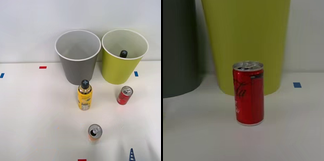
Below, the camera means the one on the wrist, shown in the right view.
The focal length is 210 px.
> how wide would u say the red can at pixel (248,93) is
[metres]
Best guess: 0.049 metres.
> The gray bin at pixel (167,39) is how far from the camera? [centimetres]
It's roughly 41.7 centimetres from the lens.
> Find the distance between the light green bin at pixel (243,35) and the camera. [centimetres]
I'd estimate 40.3 centimetres.
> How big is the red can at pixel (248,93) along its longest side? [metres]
About 0.111 metres, I think.
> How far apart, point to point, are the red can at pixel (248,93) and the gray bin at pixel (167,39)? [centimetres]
Roughly 22.0 centimetres.
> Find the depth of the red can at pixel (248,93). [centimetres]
Around 34.1 centimetres.
